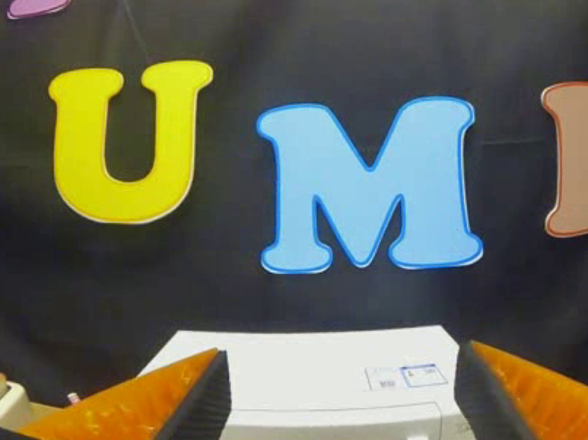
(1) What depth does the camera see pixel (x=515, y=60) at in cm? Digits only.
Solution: 70.1
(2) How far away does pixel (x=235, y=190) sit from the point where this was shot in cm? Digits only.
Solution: 75.1
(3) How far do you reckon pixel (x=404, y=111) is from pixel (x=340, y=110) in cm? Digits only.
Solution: 10.2
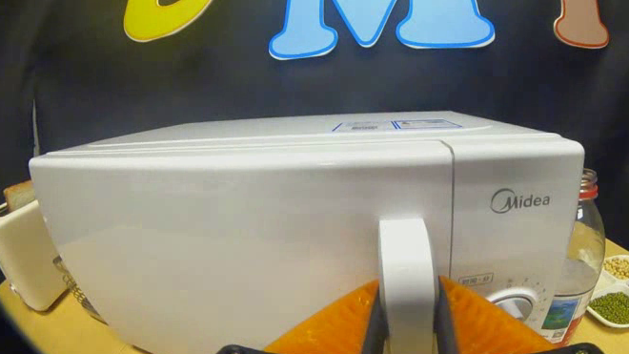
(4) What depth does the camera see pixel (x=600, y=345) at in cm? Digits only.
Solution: 15.9
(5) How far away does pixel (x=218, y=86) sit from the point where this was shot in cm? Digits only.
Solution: 50.3
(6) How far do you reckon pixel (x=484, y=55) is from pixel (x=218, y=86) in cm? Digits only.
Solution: 43.6
